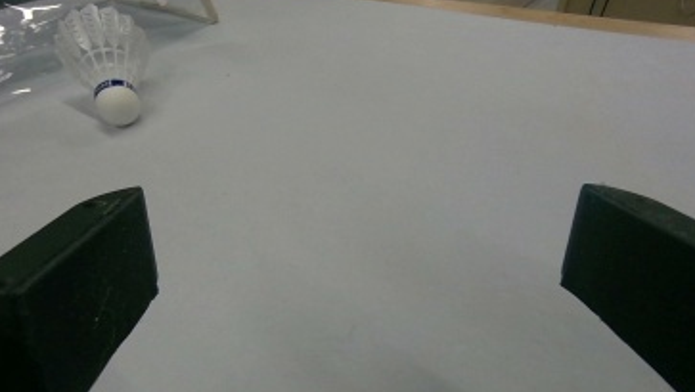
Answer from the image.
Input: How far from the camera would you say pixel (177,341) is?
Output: The distance between the lens and pixel (177,341) is 5.8 in.
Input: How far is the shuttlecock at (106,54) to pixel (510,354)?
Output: The shuttlecock at (106,54) and pixel (510,354) are 11.5 in apart.
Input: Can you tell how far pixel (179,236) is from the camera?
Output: The estimated depth of pixel (179,236) from the camera is 7.4 in.
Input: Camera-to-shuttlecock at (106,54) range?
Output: From the look of it, the shuttlecock at (106,54) is 10.6 in from the camera.
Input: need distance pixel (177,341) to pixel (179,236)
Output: The direct distance between pixel (177,341) and pixel (179,236) works out to 2.2 in.
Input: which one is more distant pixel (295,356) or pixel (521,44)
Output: Comparing pixel (521,44) and pixel (295,356), the more distant object is pixel (521,44).
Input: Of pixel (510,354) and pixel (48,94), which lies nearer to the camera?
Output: Of pixel (510,354) and pixel (48,94), the camera is closer to pixel (510,354).
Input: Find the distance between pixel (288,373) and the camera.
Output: The camera sees pixel (288,373) at a depth of 5.3 in.
